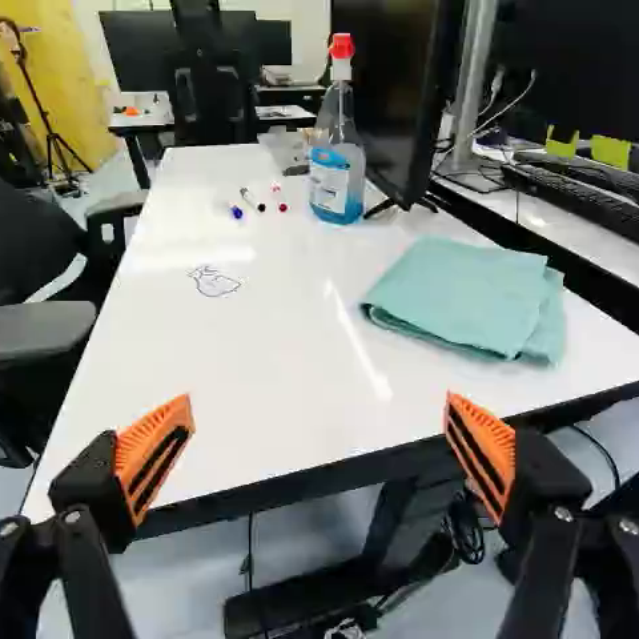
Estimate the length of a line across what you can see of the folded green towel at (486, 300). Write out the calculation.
True span ≈ 21.6 cm
Edges: (375, 282), (563, 314)
Apparent span = sqrt((563 - 375)^2 + (314 - 282)^2) = 191 px
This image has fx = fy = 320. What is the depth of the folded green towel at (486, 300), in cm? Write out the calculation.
Depth = focal length * true span / apparent span = 320 * 21.6 / 191 = 36.2 cm
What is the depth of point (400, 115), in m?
0.505
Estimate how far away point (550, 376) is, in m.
0.307
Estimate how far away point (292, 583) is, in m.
0.713
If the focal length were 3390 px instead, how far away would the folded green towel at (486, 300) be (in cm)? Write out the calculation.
Depth = focal length * true span / apparent span = 3390 * 21.6 / 191 = 383.4 cm
